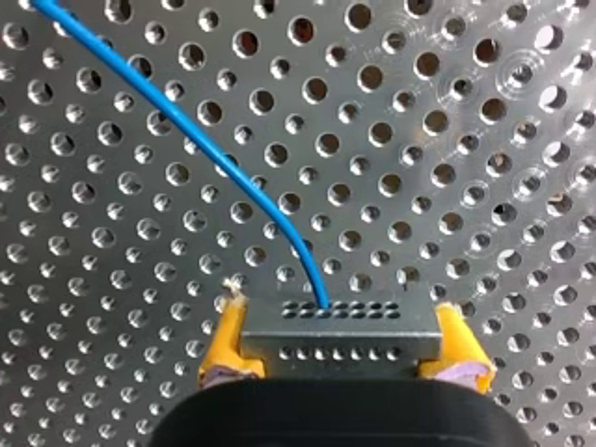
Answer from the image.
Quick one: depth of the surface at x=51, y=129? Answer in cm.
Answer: Roughly 22.1 cm from the viewpoint.
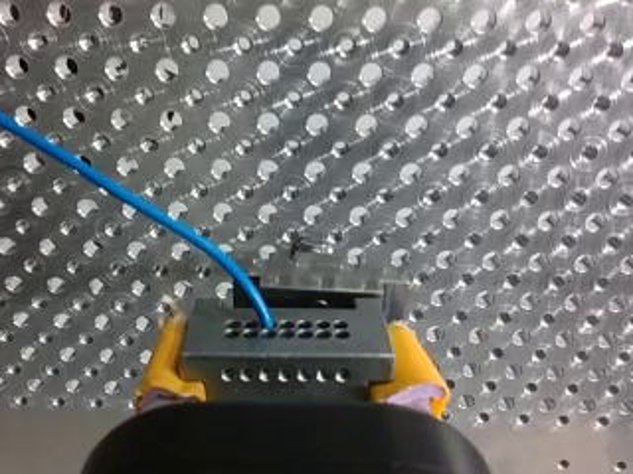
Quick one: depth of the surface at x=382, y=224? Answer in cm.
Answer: Roughly 26.4 cm from the viewpoint.
